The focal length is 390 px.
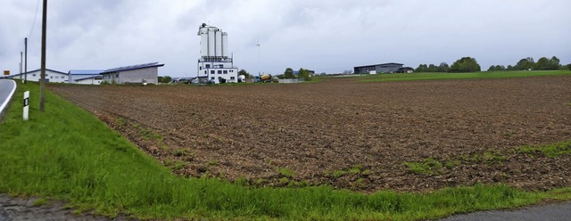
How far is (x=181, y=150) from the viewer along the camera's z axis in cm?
1138

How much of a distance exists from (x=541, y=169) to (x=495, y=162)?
3.28 feet

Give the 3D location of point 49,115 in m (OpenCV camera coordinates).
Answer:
(-9.01, 0.19, 14.99)

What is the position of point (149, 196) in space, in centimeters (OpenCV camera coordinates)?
(-207, 131, 597)

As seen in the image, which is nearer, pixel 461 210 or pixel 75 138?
pixel 461 210

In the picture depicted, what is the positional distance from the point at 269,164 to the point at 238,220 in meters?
4.36

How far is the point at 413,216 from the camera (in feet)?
18.7

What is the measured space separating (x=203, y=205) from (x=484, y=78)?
7383 cm

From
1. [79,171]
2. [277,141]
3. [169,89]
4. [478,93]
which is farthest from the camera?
[169,89]

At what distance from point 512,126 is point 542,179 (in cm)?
924

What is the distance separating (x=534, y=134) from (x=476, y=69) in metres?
67.7

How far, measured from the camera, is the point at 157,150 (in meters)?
11.5

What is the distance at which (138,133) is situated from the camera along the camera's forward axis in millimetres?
14664

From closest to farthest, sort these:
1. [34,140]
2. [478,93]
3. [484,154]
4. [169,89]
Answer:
1. [34,140]
2. [484,154]
3. [478,93]
4. [169,89]

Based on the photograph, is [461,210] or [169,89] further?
[169,89]

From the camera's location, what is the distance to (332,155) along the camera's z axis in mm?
10812

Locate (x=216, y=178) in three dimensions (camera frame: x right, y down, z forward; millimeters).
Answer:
(-1411, 1393, 8016)

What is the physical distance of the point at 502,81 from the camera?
62.2 meters

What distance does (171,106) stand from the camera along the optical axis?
2817cm

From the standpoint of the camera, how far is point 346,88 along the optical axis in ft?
221

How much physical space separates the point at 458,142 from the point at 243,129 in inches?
317

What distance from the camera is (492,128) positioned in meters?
16.0

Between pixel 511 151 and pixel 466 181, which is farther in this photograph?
pixel 511 151
